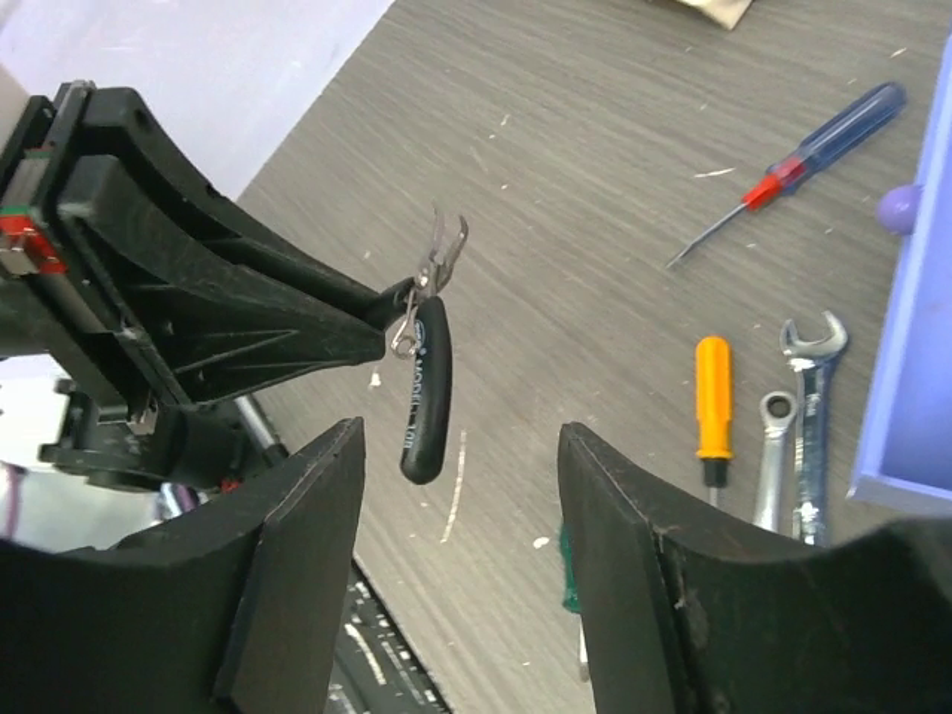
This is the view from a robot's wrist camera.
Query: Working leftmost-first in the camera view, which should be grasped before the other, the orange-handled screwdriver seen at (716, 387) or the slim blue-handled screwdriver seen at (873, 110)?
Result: the orange-handled screwdriver
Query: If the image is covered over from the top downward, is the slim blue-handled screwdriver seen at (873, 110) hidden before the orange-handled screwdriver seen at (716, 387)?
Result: yes
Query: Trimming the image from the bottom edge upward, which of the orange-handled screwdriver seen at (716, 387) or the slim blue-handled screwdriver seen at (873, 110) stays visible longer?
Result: the slim blue-handled screwdriver
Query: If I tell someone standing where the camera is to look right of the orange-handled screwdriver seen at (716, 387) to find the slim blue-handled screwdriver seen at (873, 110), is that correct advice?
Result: yes
